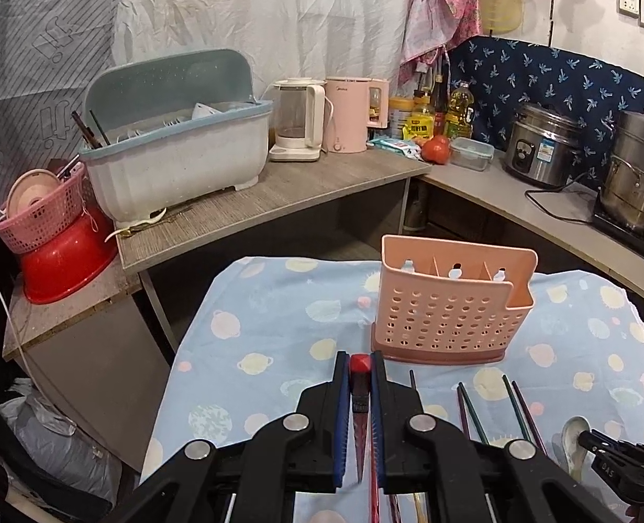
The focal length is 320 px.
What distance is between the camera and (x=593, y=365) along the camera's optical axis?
32.8 cm

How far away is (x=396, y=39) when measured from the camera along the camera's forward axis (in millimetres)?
1015

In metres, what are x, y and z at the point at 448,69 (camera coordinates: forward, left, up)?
(1.162, -0.531, 0.860)

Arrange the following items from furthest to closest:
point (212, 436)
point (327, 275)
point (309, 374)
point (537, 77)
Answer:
point (537, 77), point (327, 275), point (309, 374), point (212, 436)

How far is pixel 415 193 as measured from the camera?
102.4 centimetres

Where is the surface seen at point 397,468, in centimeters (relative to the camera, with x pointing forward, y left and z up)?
(5.9, -1.6, -4.6)

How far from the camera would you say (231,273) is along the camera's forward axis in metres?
0.526

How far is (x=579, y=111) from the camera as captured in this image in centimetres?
82.4

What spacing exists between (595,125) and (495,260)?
1.054 m

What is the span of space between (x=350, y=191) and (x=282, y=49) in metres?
0.506

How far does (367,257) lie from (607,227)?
2.552 feet

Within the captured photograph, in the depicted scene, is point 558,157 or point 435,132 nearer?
point 558,157

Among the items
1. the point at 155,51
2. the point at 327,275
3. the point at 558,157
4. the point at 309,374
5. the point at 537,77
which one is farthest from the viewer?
the point at 537,77

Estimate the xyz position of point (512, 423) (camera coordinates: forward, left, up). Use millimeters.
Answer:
(293, -218, -190)

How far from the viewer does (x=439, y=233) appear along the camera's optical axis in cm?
104.6

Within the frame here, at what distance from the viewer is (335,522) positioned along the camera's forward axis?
229mm

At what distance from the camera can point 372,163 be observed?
848 mm

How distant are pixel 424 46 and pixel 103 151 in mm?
1223

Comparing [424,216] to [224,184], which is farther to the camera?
[424,216]

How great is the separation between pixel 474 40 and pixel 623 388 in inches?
55.02

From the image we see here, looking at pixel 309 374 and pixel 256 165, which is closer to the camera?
pixel 309 374

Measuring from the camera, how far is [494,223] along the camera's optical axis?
84.8 cm

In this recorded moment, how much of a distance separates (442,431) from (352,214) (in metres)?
1.109
